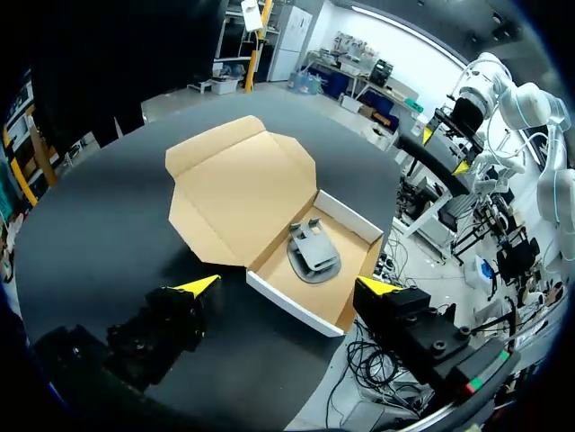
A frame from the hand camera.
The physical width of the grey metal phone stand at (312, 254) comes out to 70 mm.
